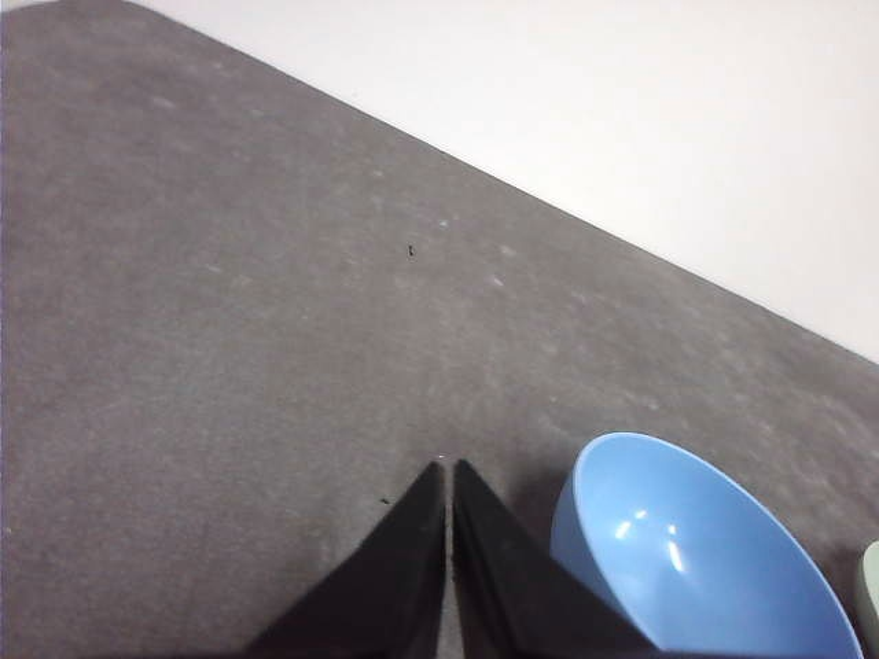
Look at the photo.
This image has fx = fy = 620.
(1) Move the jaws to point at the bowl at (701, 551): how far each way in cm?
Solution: 12.2 cm to the right, then 13.9 cm down
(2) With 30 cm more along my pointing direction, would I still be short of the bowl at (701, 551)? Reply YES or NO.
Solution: NO
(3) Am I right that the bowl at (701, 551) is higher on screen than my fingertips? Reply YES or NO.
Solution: NO
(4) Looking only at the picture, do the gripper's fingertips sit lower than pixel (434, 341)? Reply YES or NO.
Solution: YES
